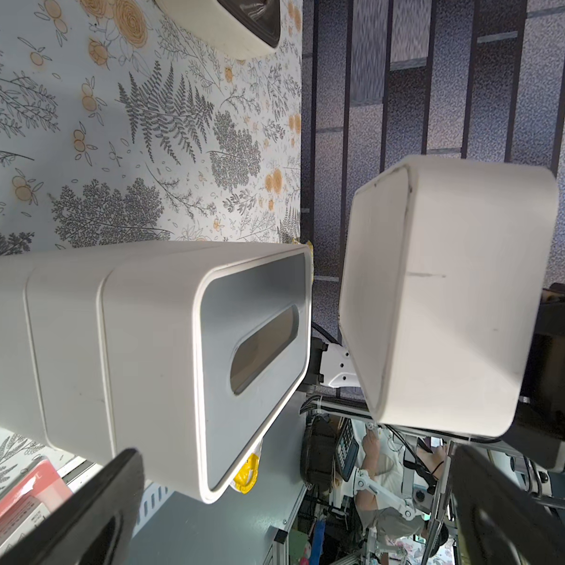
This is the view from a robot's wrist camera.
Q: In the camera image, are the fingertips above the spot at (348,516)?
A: Yes.
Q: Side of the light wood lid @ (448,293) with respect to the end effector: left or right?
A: Right, no doubt.
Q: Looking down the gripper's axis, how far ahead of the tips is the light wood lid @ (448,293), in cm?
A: I'd say 5.2 cm.
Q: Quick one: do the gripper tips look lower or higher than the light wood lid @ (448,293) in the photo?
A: The gripper tips are lower in the photo.
